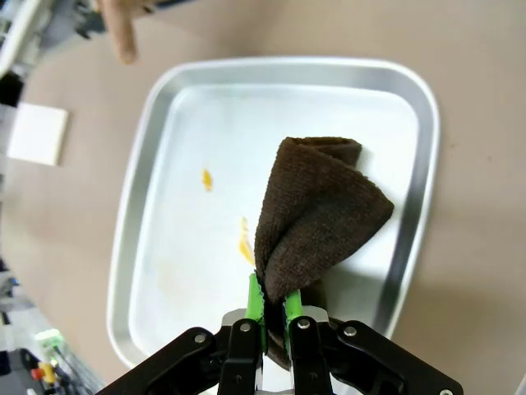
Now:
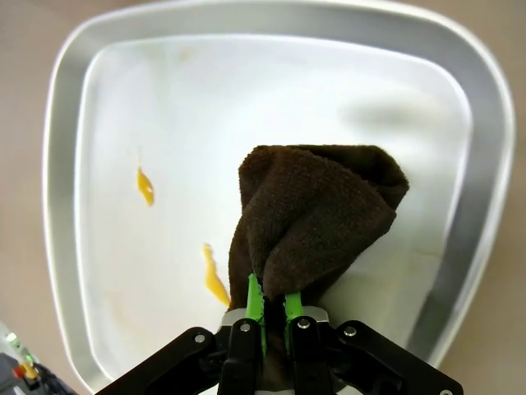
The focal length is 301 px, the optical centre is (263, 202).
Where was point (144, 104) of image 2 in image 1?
[214, 127]
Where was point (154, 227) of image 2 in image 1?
[209, 210]
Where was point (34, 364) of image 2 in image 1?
[56, 368]
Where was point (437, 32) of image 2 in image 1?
[396, 77]
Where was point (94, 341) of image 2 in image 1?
[135, 312]
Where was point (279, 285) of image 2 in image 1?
moved
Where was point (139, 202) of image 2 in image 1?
[201, 192]
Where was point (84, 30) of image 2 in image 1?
[176, 72]
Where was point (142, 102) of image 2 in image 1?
[213, 125]
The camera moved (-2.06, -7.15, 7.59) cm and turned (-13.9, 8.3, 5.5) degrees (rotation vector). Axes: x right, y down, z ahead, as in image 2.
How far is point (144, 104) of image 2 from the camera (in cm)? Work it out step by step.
Match in image 1: (214, 127)
Lens distortion: too large to triangulate
Depth by eye ≈ 18.4 cm
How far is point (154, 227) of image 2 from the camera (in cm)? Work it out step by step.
Match in image 1: (209, 210)
Lens distortion: too large to triangulate
Depth by eye ≈ 19.8 cm
